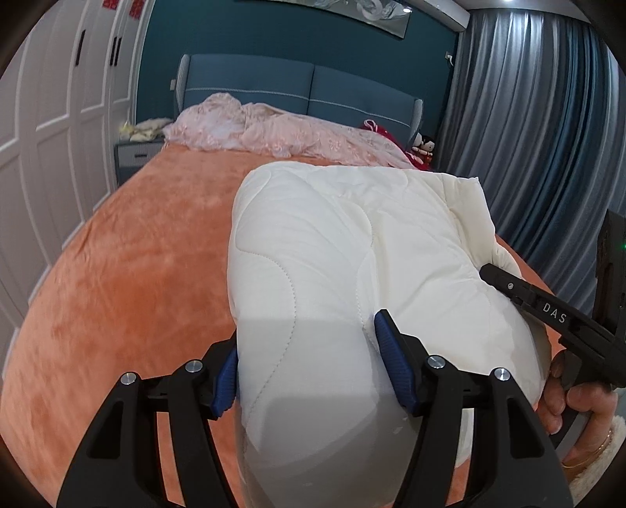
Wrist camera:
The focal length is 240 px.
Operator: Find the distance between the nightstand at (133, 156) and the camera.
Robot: 1.248 m
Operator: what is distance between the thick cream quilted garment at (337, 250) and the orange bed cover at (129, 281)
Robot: 0.424 m
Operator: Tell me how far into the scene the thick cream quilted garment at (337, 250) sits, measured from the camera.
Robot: 0.138 m
